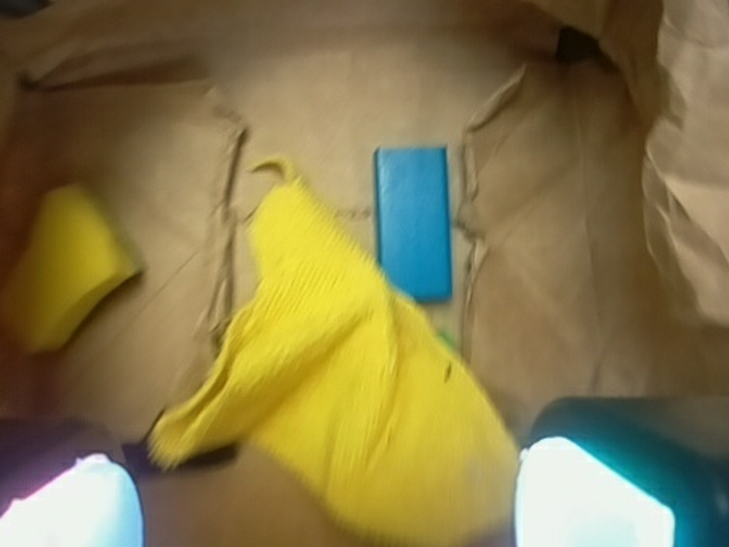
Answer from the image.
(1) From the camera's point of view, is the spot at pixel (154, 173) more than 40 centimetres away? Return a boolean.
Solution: False
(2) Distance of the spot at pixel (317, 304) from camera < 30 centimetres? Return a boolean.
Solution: True
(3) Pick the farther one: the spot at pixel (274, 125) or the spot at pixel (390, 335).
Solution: spot at pixel (274, 125)
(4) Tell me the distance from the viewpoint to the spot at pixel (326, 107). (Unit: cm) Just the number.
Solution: 23.1
